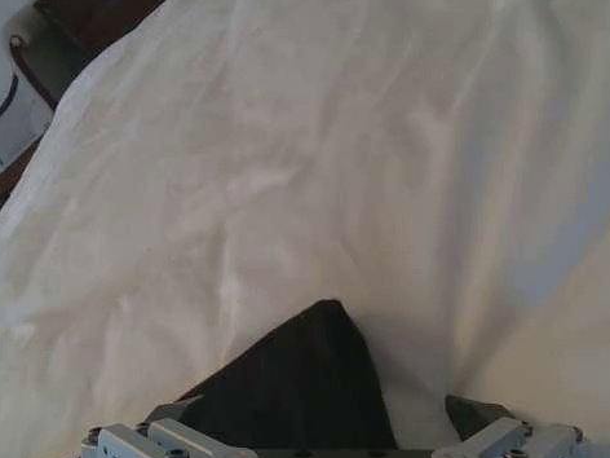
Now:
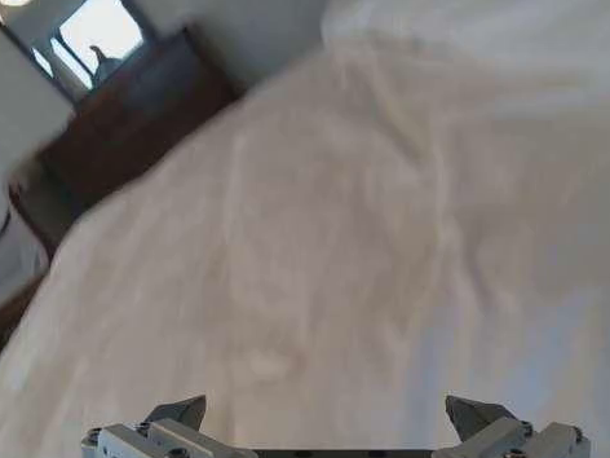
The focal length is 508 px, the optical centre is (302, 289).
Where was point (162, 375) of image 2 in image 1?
[149, 206]
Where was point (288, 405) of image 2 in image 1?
[283, 219]
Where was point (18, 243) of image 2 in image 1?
[28, 108]
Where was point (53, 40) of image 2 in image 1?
out of view
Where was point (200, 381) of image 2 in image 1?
[189, 206]
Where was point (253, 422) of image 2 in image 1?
[243, 242]
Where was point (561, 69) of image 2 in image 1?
out of view
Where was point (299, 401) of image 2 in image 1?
[296, 214]
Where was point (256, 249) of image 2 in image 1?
[259, 62]
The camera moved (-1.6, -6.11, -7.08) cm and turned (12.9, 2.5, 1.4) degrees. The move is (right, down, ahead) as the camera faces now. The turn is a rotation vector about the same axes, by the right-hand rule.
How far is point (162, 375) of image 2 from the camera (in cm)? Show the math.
In image 1: (149, 206)
Lens distortion: small
Without the rotation = (149, 206) rotated by (-12.9, -2.5, -1.4) degrees = (126, 325)
Shift in y = 325 − 375 = -50 px
Pixels from centre = 325 − 289 = 36 px
Depth = (focal length × move down − pixels from centre × move ahead) / shift = (508 × (-6.11) − 36 × (-7.08)) / (-50) = (-3103.88 − (-254.88)) / (-50) = -2849 / (-50) = 57.0 cm
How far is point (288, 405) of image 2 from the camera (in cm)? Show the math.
In image 1: (283, 219)
Lens distortion: small
Without the rotation = (283, 219) rotated by (-12.9, -2.5, -1.4) degrees = (261, 335)
Shift in y = 335 − 405 = -70 px
Pixels from centre = 335 − 289 = 46 px
Depth = (focal length × move down − pixels from centre × move ahead) / shift = (508 × (-6.11) − 46 × (-7.08)) / (-70) = (-3103.88 − (-325.68)) / (-70) = -2778.2 / (-70) = 39.7 cm
